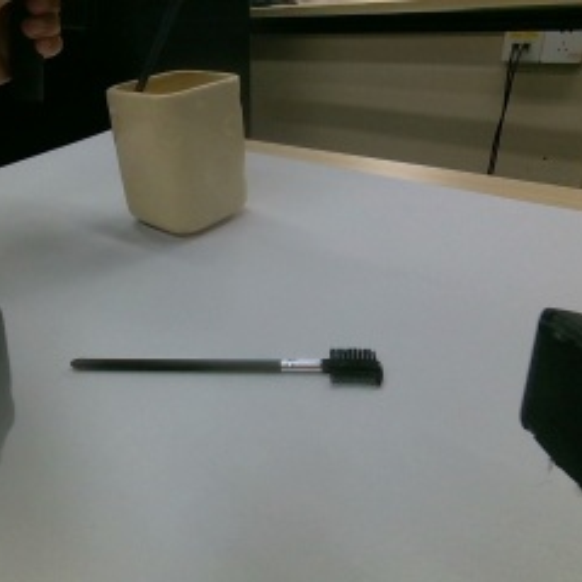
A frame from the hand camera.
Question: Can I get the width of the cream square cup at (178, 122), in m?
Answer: 0.097m, roughly.

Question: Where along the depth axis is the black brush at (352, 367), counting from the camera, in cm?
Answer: Estimated at 26.1cm.

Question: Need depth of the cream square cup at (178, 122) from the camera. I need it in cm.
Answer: Roughly 36.8cm from the viewpoint.

